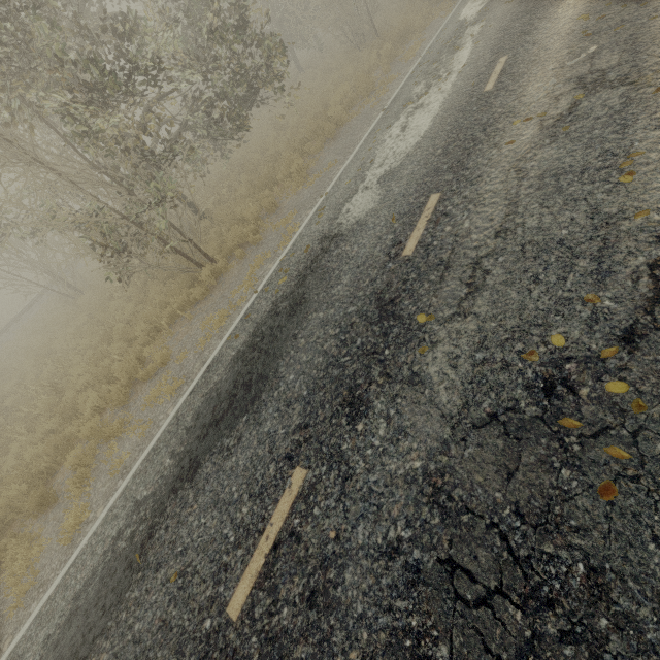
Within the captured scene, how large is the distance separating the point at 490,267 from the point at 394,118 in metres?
7.34

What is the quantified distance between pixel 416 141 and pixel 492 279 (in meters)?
5.07

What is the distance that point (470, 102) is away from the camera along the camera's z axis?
7.25 m

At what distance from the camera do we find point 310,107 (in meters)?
15.1

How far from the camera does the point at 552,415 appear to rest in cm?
289

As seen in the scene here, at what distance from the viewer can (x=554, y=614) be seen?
220cm

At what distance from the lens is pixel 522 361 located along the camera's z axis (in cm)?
329

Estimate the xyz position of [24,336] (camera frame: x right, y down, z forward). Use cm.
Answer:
(-1817, 40, 1961)

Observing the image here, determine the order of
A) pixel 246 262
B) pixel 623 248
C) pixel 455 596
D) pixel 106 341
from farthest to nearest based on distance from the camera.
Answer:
pixel 106 341
pixel 246 262
pixel 623 248
pixel 455 596

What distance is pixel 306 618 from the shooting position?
115 inches

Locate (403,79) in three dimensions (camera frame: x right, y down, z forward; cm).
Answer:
(252, -854, 1127)

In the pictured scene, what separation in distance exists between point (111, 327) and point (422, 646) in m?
13.0

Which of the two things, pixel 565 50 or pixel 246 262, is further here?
pixel 246 262

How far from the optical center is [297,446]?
409 centimetres

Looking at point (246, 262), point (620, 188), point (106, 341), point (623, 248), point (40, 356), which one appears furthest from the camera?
point (40, 356)

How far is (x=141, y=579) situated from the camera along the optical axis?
4.17m

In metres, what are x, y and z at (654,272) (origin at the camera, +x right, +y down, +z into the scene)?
(3.12, -0.55, 3.18)

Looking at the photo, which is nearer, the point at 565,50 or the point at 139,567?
the point at 139,567

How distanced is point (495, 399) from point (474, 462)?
64 cm

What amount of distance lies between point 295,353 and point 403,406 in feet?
7.05

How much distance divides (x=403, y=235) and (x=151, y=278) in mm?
11195

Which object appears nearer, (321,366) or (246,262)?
(321,366)

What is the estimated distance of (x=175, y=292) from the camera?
1006cm
